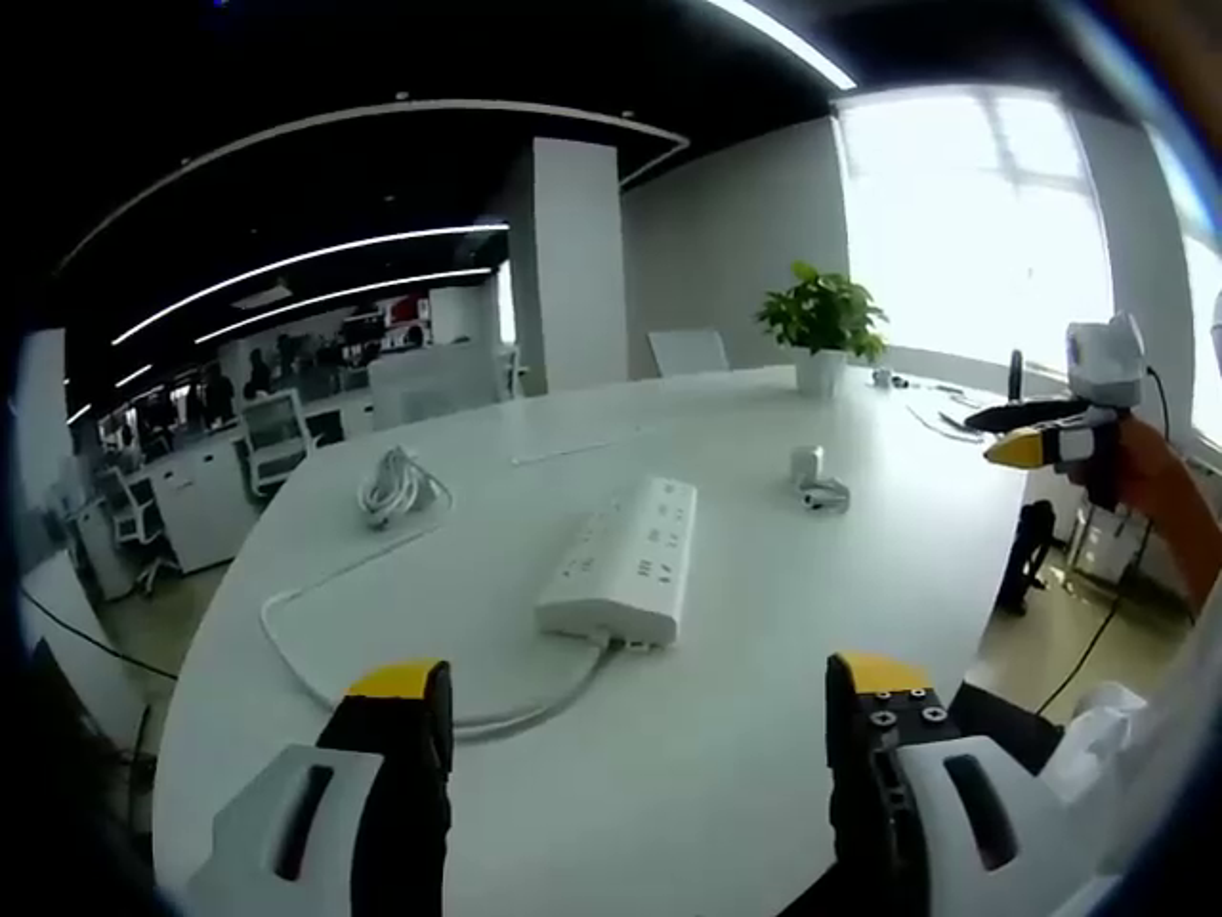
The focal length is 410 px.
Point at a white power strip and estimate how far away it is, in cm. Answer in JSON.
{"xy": [617, 587], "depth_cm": 24.3}
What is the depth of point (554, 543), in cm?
36.3
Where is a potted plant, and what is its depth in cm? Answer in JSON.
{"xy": [825, 316], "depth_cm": 86.7}
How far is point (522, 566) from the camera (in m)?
0.33
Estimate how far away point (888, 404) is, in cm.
88.9
